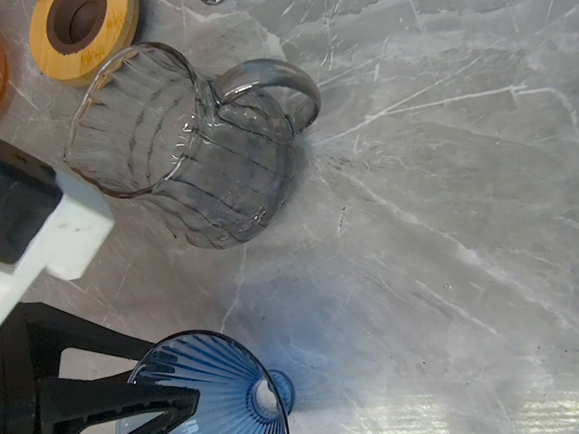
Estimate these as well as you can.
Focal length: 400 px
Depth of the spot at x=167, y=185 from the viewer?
20.6 centimeters
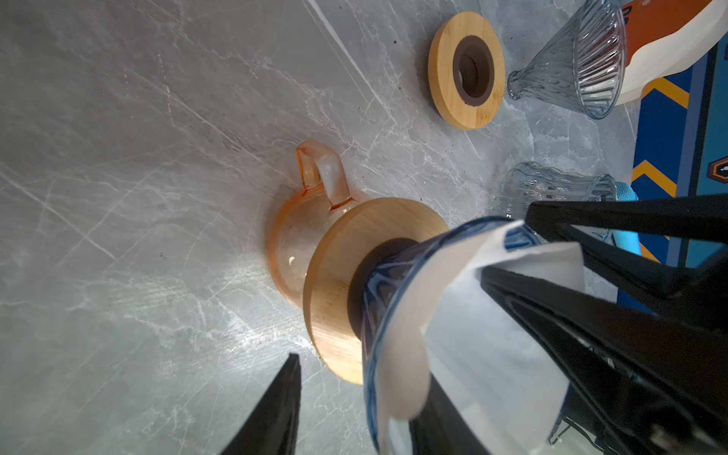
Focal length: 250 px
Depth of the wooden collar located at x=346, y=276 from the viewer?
12.6 centimeters
